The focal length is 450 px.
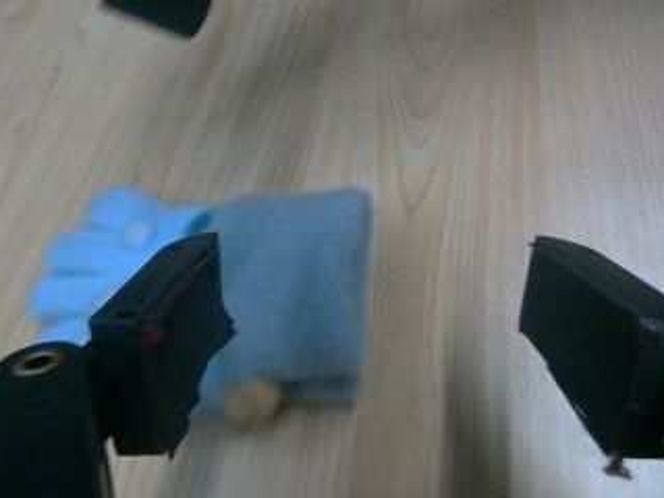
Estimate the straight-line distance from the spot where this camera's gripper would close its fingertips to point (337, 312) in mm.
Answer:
15

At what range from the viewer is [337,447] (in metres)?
0.13

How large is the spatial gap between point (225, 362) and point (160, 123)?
0.15 m

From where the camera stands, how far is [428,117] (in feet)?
0.62

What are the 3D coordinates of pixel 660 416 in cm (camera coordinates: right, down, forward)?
(5.2, 2.6, 7.0)

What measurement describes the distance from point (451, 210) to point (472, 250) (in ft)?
0.06

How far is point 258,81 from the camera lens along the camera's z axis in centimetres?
22.4

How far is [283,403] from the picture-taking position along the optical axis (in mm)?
144

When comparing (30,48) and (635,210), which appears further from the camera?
(30,48)

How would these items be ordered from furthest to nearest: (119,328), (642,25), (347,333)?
(642,25) → (347,333) → (119,328)

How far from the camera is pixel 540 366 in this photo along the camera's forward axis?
132 mm

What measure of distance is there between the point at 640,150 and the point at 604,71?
4.1 cm

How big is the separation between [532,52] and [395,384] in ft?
0.50

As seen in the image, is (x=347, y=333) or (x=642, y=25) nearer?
(x=347, y=333)

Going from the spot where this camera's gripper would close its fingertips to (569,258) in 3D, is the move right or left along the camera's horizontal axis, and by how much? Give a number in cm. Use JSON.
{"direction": "right", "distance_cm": 3.7}

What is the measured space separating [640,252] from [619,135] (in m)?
0.05

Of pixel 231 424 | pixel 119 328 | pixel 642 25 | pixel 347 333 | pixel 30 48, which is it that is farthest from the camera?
pixel 30 48

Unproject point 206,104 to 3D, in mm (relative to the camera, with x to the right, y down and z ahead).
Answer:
(-63, -72, 224)

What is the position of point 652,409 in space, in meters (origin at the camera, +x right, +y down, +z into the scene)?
(0.050, 0.025, 0.070)

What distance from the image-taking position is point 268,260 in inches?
5.18

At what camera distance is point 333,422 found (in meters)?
0.14

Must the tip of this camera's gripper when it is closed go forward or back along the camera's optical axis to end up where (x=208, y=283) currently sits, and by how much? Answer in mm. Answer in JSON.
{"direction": "back", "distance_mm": 24}

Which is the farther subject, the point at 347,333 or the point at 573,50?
the point at 573,50

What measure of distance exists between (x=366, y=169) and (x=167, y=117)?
0.369ft

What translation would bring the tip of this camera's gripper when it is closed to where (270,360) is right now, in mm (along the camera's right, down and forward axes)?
(-26, 23, 10)

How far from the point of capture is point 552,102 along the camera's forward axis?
177mm

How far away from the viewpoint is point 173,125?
222mm
